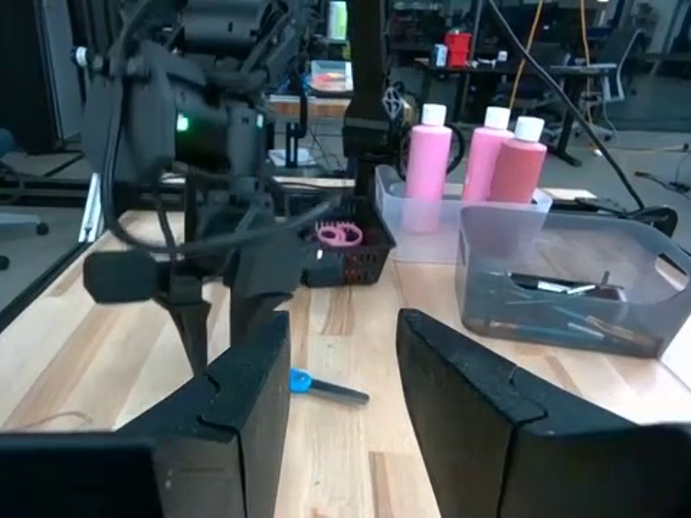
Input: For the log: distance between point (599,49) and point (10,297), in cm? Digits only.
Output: 524.6
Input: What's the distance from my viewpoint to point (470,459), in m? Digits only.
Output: 0.078
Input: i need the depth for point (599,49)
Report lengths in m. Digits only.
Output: 4.699
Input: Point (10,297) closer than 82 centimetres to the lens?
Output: No.
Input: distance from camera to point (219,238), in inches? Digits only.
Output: 10.8
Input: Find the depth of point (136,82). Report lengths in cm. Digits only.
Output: 23.6
